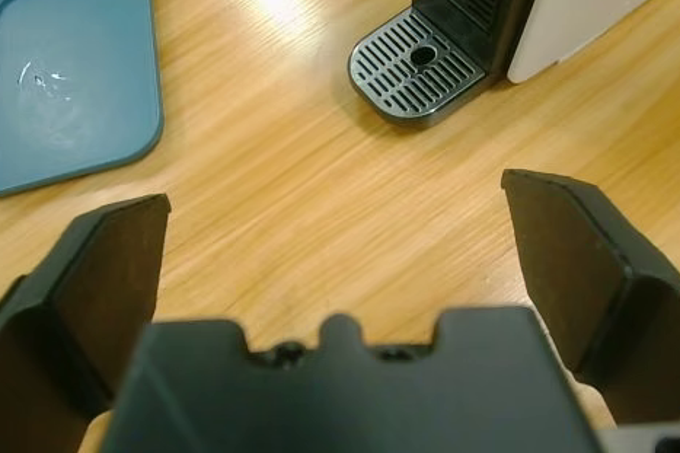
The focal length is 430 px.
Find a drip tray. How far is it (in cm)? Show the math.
Pixel: (408, 69)
Opposite edges: (370, 99), (447, 40)
Size in pixels = sqrt((447 - 370)^2 + (99 - 40)^2) = 97 px
Real size: about 7.2 cm
Depth = focal length * real size / size in pixels = 430 * 7.2 / 97 = 31.9 cm
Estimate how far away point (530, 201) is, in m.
0.10
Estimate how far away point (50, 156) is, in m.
0.35
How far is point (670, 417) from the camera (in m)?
0.07
